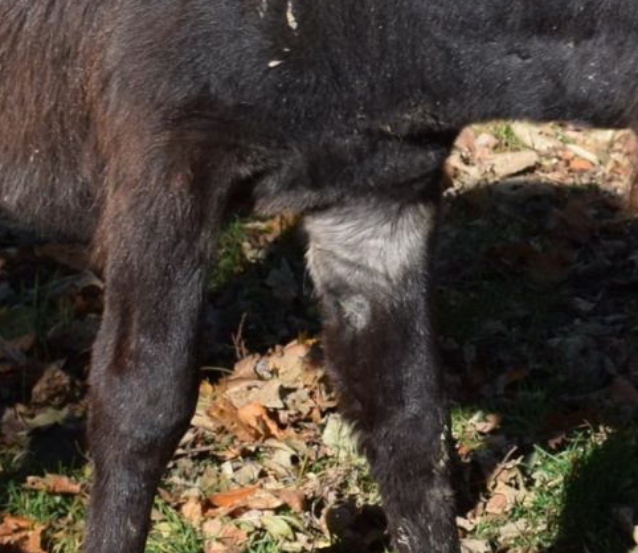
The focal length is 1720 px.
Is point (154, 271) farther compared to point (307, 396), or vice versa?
point (307, 396)

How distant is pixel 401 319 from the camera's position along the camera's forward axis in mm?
3685

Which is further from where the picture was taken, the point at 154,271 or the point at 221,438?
the point at 221,438

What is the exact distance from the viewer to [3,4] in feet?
11.6

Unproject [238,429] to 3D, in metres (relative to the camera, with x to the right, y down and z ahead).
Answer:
(-0.22, 0.43, 4.83)

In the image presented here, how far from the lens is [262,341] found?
5338 mm

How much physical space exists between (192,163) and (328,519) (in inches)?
56.4

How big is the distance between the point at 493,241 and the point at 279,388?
1100 millimetres

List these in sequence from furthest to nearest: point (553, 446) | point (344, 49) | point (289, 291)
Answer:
point (289, 291), point (553, 446), point (344, 49)

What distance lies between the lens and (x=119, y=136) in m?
3.30

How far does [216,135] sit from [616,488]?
178 cm

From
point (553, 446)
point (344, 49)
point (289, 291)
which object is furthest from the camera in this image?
point (289, 291)

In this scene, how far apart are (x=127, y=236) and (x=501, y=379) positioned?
2055 mm

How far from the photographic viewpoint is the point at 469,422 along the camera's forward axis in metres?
4.83

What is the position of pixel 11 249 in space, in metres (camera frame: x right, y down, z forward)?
(-1.03, -0.09, 5.80)

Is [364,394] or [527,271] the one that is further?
[527,271]

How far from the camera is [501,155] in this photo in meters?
6.41

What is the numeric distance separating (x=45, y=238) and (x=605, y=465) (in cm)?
222

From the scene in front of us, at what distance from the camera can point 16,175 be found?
3734mm

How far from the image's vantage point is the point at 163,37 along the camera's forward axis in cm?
323

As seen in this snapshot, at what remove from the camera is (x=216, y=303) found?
5.54 m

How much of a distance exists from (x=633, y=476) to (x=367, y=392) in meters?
1.09

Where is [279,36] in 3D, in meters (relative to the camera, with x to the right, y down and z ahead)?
(-0.07, -0.45, 3.17)
